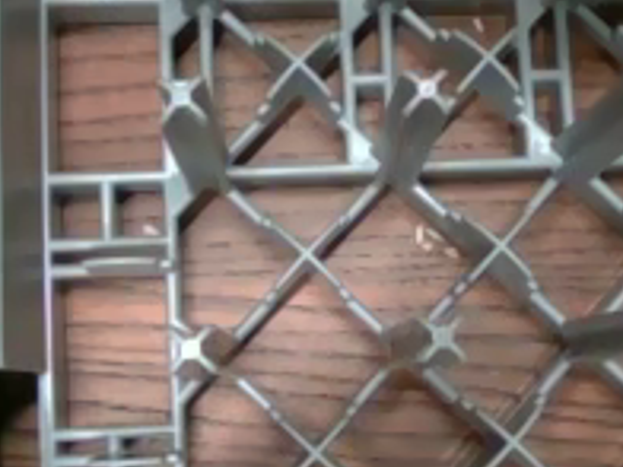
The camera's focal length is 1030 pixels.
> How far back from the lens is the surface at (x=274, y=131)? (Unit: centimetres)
30.5 cm
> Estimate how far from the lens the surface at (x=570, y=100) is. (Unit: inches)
11.8 in
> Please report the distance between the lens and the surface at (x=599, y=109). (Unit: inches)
10.7 in
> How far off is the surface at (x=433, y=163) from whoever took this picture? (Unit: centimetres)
29.6 cm
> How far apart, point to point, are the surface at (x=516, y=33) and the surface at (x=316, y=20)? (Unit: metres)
0.059 m
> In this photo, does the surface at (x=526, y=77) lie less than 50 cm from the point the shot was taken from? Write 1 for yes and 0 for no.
1
